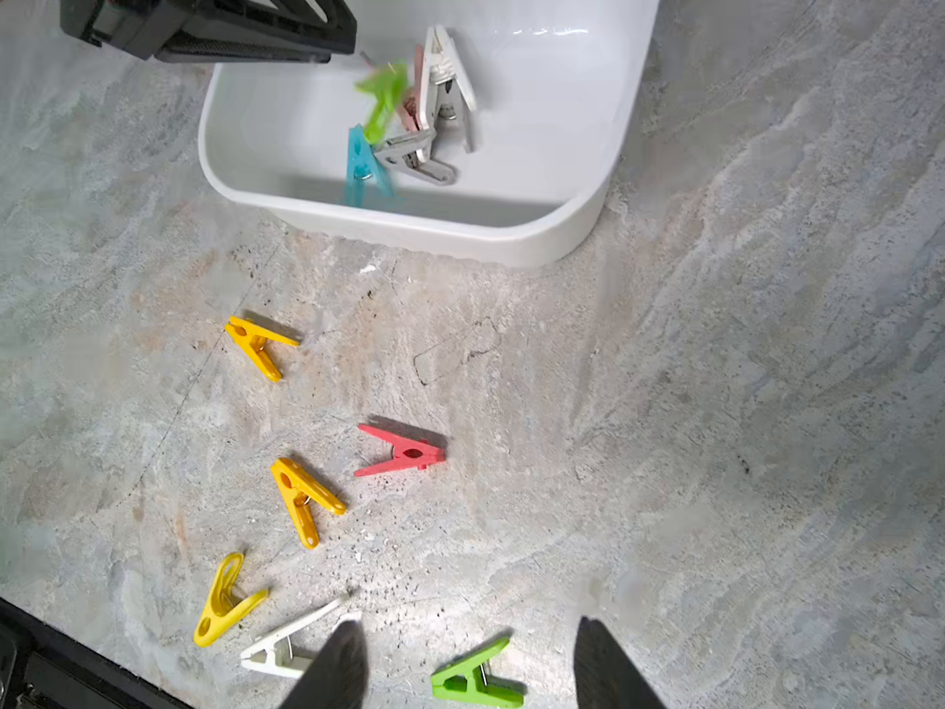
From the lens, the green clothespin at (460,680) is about twenty-four centimetres away.
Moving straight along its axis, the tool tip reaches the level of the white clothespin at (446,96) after twenty-seven centimetres.
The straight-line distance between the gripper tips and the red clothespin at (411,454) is seventeen centimetres.
